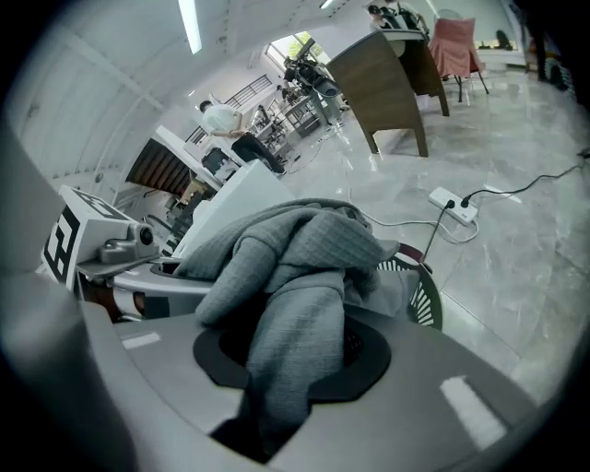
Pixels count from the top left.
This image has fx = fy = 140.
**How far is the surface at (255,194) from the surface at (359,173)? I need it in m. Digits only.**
0.94

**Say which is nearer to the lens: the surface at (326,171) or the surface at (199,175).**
surface at (326,171)

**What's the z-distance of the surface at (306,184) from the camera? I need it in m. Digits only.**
1.36

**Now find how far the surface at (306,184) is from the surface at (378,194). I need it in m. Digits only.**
0.78

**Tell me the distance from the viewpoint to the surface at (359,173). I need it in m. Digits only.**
0.93

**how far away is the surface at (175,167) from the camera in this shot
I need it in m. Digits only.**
3.09

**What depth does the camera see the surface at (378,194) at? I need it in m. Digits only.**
0.72

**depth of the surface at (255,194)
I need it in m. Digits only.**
0.25

